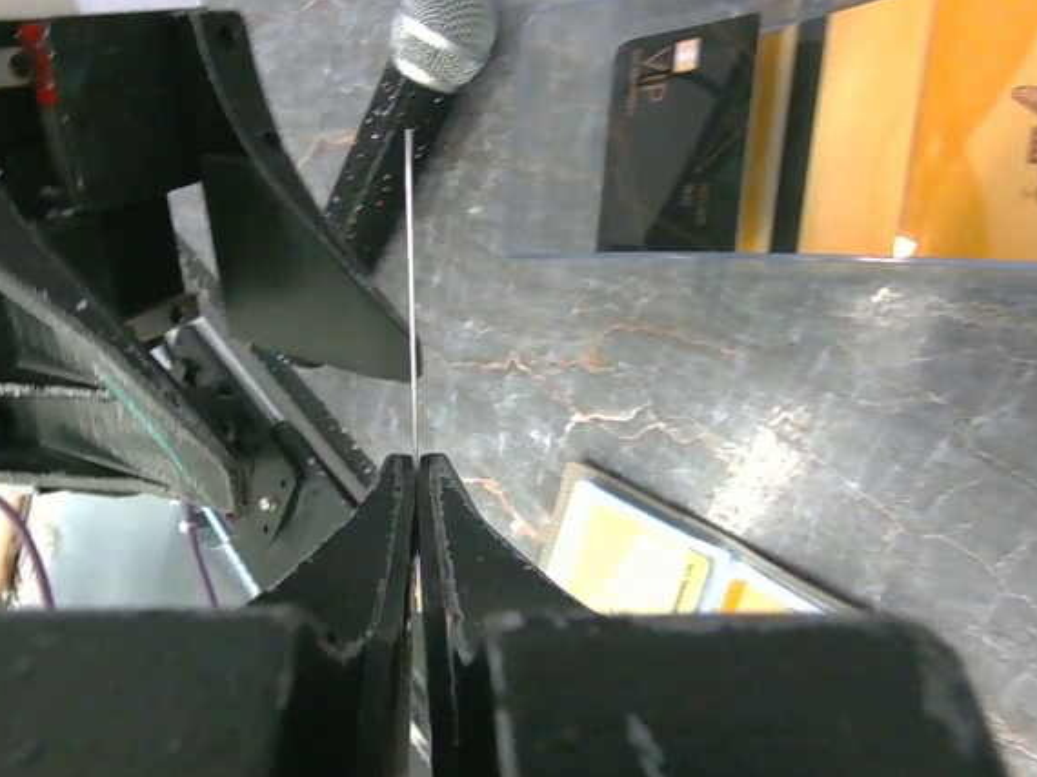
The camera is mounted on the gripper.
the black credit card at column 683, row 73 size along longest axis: 0.08 meters.
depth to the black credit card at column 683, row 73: 0.29 meters.
